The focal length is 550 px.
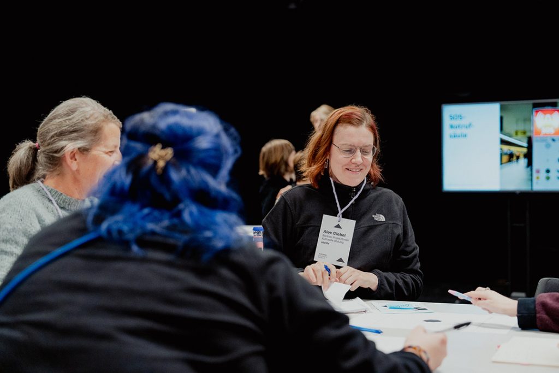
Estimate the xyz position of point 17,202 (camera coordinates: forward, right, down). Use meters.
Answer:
(1.91, -0.92, 0.06)

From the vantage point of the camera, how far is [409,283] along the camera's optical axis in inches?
88.4

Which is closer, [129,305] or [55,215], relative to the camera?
[129,305]

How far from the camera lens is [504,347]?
1.50 meters

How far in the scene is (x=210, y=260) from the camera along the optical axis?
34.5 inches

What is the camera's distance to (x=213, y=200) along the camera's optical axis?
37.2 inches

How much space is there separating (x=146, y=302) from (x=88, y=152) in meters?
1.35

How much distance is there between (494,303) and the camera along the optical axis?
70.2 inches

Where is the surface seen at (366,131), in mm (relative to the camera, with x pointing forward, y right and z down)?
(2363, 374, -236)

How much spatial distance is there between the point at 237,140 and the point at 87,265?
1.26 ft

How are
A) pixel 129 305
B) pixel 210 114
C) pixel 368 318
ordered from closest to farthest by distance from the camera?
1. pixel 129 305
2. pixel 210 114
3. pixel 368 318

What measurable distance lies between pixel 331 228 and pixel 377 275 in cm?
29

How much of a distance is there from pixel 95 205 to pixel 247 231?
27cm

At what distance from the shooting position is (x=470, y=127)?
17.2 feet

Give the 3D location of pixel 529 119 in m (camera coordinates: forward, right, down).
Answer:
(5.05, 2.31, -0.62)

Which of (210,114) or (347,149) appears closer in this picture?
(210,114)

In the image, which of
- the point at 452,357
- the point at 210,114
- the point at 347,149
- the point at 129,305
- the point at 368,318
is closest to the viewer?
the point at 129,305

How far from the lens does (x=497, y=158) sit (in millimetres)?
5168

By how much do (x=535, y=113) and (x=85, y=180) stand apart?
4.31 meters

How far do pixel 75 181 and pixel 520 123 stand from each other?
428 cm

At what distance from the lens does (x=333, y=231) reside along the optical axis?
2.33 m

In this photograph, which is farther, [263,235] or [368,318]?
[263,235]

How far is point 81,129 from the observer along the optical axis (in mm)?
2031
